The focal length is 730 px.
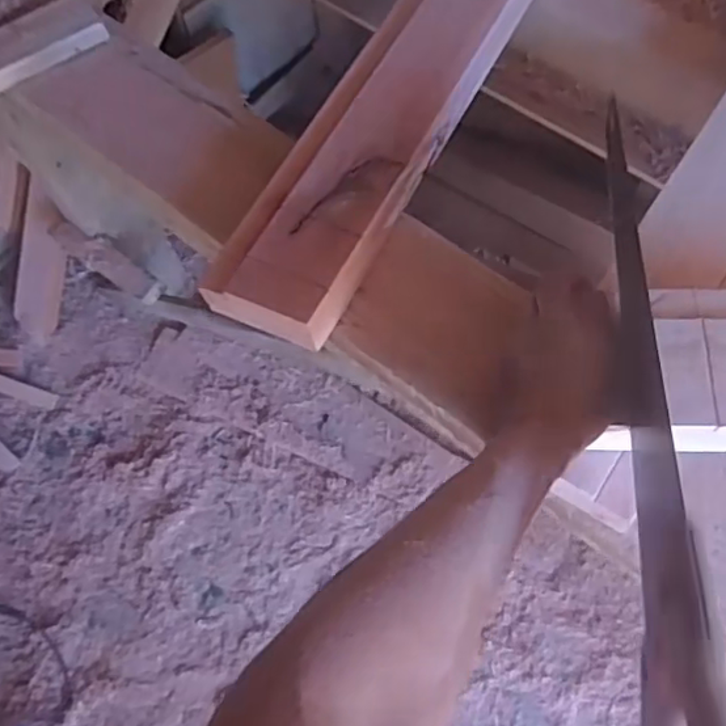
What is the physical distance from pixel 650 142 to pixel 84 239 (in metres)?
0.890

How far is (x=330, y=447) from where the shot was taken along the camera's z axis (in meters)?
1.283

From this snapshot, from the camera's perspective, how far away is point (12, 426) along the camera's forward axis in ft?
4.577

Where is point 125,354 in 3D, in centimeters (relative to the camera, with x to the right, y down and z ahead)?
(-43.5, -1.8, 144.7)

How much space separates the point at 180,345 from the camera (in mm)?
1418

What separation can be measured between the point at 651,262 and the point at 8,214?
1.256 m

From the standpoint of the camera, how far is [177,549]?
1268 mm

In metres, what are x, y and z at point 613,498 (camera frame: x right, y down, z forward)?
(0.183, 0.097, 0.508)

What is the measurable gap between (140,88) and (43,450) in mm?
766

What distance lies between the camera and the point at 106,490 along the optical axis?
1.331 meters

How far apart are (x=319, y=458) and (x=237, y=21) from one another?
0.848 meters

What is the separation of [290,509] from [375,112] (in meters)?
0.778

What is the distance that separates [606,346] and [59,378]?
3.967 ft

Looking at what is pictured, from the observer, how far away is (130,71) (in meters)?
0.839

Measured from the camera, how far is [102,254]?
121.0 cm

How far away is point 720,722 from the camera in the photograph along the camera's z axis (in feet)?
0.987

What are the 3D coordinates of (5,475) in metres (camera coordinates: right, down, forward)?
(-0.601, 0.191, 1.352)

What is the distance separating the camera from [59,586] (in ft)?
4.107
